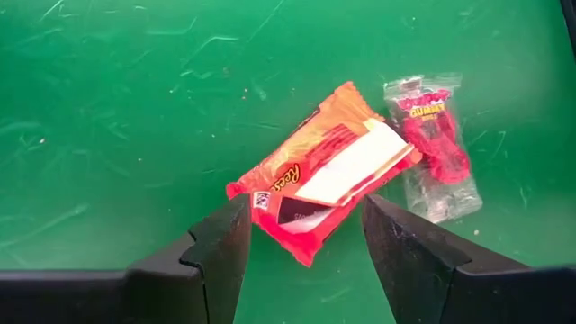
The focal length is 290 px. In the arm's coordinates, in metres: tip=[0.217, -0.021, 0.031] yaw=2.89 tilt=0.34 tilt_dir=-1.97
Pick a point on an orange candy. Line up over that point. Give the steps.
Orange candy: at (324, 171)
Going straight down, the gripper lands at: (307, 200)
Error right in the image ≈ 0.008 m
Error up in the image ≈ 0.012 m
Image right, in the arm's axes = (cos(yaw), sin(yaw)) = (cos(2.89), sin(2.89)) = (-0.969, 0.249)
Image up, in the arm's axes = (-sin(yaw), cos(yaw)) = (-0.249, -0.969)
Move = error right * image right + error up * image up = 0.008 * (-0.969, 0.249) + 0.012 * (-0.249, -0.969) = (-0.011, -0.010) m
New position = tip + move = (0.217, -0.021) + (-0.011, -0.010) = (0.206, -0.031) m
Length of the move = sqrt((-0.011)^2 + (-0.010)^2) = 0.015 m
Lined up to begin with (within 0.02 m)? 0.015 < 0.02, so yes
